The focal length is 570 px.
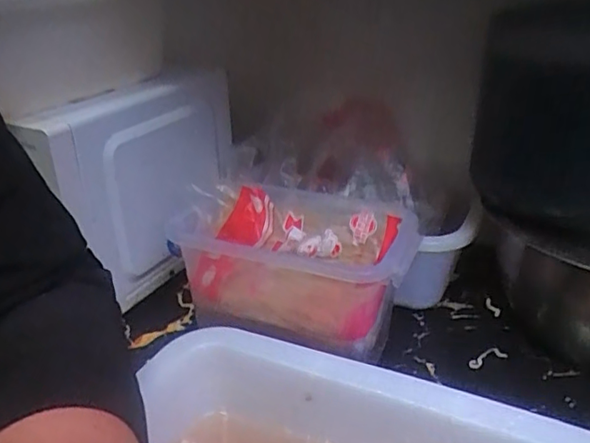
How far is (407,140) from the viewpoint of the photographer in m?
0.624

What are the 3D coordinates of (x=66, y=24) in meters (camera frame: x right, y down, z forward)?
(-0.203, -0.175, 0.507)

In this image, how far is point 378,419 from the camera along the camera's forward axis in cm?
35.2

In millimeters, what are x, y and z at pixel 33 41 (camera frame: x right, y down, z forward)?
(-234, -162, 510)

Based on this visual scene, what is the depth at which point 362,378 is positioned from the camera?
1.158ft

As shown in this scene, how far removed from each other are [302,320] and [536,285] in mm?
217

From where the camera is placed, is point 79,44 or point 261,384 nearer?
point 261,384

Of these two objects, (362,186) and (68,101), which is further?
(362,186)

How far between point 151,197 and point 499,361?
384 millimetres

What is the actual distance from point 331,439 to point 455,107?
28.0 cm

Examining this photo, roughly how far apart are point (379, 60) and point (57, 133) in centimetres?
32.4

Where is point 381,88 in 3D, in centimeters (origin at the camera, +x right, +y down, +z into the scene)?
(8.1, -12.6, 53.8)

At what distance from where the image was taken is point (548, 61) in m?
0.365

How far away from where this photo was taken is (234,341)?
38.9 cm

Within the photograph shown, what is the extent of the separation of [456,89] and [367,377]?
0.228 m

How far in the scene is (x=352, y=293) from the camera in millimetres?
491

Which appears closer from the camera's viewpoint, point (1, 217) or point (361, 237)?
point (1, 217)

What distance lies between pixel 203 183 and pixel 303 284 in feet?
0.473

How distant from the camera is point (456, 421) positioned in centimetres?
32.4

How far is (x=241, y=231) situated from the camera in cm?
57.3

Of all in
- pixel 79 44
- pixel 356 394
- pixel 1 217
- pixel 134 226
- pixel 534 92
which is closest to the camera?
pixel 1 217

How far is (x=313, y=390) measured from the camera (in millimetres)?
367

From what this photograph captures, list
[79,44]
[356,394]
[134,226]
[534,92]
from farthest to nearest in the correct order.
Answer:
[134,226] → [79,44] → [534,92] → [356,394]
